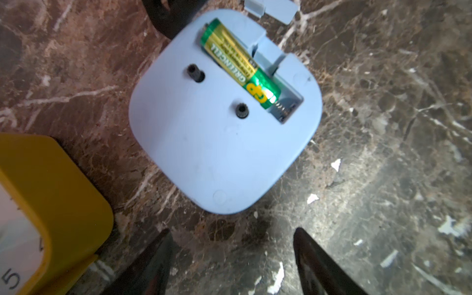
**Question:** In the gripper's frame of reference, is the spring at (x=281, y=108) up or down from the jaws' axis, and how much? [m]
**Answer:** The up/down offset of the spring at (x=281, y=108) from the tool axis, in the end effector's frame, is 0.065 m up.

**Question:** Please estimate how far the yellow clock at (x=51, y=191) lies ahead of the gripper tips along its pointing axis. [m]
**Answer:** The yellow clock at (x=51, y=191) is 0.013 m ahead.

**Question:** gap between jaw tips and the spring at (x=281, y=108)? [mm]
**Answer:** The gap is 72 mm.

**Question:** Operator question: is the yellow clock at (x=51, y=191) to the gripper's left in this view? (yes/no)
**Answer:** Yes.

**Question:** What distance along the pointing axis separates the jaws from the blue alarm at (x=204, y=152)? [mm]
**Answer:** About 10 mm, forward only.

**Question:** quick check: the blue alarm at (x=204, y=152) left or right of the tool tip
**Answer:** I'd say left.

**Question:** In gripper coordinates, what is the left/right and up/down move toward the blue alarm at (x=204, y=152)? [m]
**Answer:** Move the gripper 0.014 m to the left and 0.046 m up.

